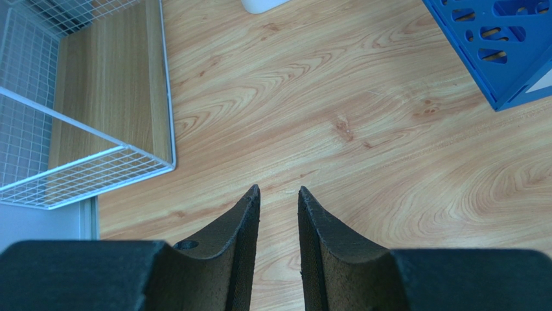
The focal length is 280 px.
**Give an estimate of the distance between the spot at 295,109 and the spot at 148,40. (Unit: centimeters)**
Around 26.1 cm, point to point.

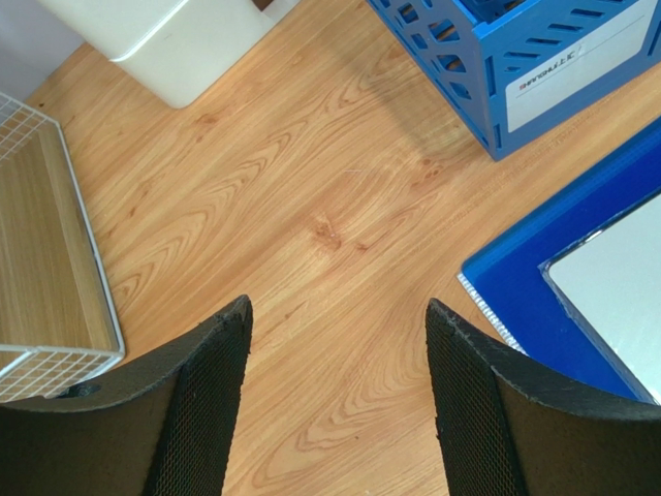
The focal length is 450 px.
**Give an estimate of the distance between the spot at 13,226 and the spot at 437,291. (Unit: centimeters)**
Around 45.6 cm, point to point.

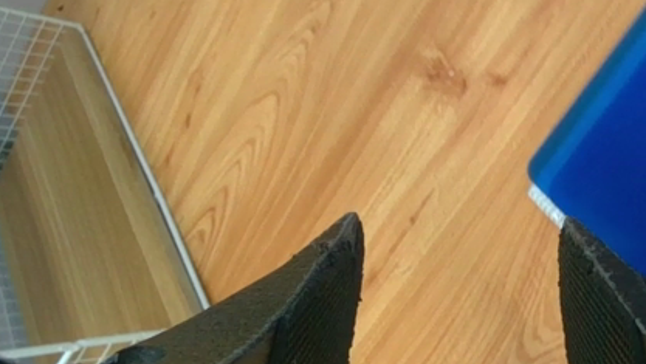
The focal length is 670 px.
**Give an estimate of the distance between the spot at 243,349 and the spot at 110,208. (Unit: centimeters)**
Around 43.8 cm, point to point.

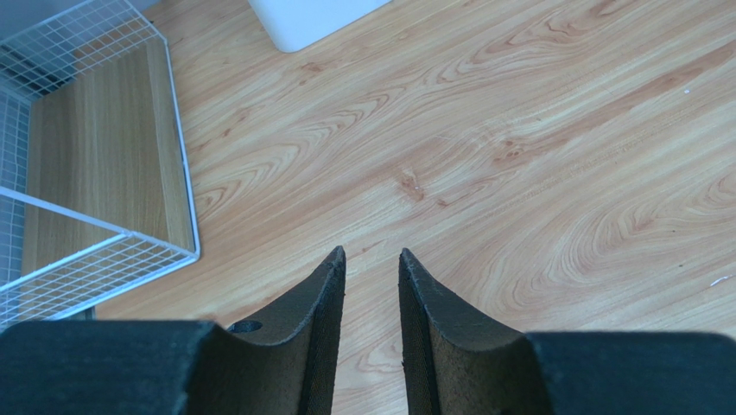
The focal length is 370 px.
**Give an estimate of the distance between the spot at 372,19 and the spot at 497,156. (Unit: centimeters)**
Around 21.4 cm, point to point.

